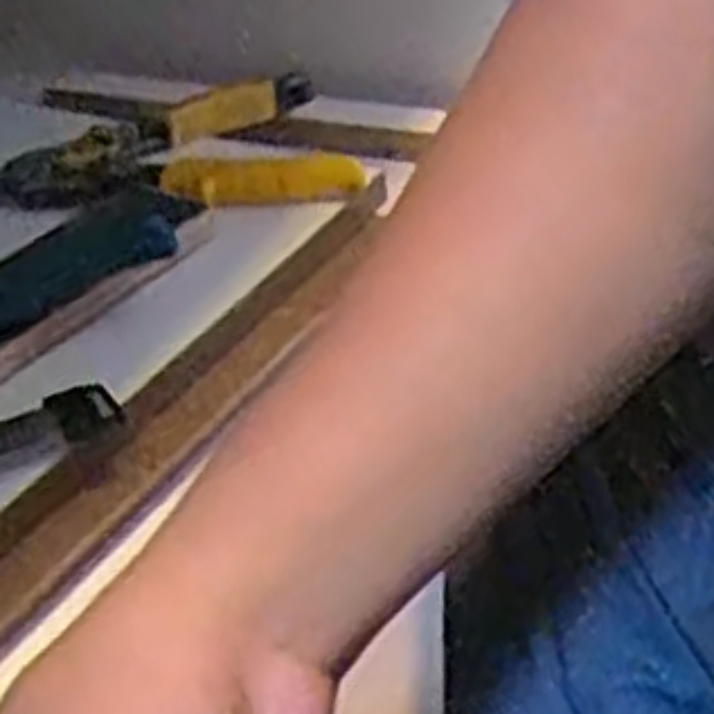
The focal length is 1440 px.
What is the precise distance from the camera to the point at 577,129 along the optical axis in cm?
36.8

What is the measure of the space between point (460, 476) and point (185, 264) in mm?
336

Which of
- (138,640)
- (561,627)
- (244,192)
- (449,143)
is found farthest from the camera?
(244,192)

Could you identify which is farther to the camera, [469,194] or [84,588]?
[84,588]

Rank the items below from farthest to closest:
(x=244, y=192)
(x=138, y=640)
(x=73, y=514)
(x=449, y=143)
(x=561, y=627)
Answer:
(x=244, y=192)
(x=73, y=514)
(x=561, y=627)
(x=449, y=143)
(x=138, y=640)

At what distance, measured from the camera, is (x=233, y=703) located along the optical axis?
0.339m

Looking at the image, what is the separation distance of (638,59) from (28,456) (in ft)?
1.020

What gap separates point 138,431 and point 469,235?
27.0 centimetres

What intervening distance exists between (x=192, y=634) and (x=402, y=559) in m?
0.055

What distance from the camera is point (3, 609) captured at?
0.532 metres

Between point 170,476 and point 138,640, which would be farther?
point 170,476

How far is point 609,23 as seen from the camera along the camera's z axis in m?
0.370

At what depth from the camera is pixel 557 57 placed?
37.5 centimetres

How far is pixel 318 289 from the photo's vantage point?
681mm

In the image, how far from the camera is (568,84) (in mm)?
371

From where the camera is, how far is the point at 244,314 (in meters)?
0.659

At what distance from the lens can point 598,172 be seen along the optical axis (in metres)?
0.365

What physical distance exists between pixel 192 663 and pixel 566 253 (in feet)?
0.449

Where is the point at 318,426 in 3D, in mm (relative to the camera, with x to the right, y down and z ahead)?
(-10, 17, 358)

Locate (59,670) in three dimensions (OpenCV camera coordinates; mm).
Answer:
(-72, 76, 347)

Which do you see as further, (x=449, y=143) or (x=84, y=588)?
(x=84, y=588)

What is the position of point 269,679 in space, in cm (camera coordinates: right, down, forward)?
(-2.1, 7.7, 34.7)

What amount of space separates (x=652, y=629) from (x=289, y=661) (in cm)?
21.2
